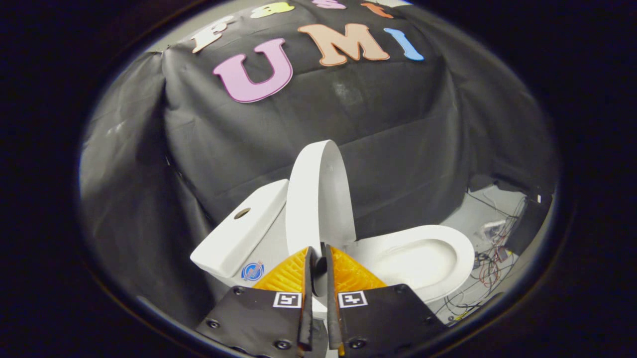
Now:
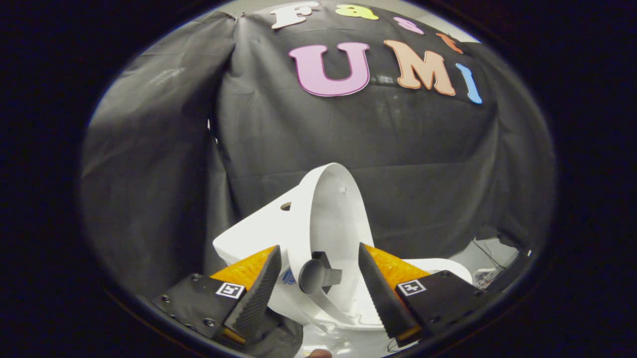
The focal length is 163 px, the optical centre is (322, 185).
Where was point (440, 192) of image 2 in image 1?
[407, 156]
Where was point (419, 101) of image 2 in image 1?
[352, 75]
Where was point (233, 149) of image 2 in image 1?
[196, 175]
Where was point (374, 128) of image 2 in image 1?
[313, 114]
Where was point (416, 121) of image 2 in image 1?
[354, 94]
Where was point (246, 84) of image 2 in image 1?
[185, 113]
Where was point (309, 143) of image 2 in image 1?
[257, 148]
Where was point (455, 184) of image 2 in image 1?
[421, 144]
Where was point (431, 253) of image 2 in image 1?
[421, 219]
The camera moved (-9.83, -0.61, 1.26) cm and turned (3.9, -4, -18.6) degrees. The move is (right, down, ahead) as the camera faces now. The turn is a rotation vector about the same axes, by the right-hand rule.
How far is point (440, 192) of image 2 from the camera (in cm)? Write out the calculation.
Match in image 1: (407, 156)
Lens distortion: too large to triangulate
Estimated depth ≈ 62.7 cm
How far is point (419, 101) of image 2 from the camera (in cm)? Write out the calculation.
Match in image 1: (352, 75)
Lens distortion: too large to triangulate
Estimated depth ≈ 48.7 cm
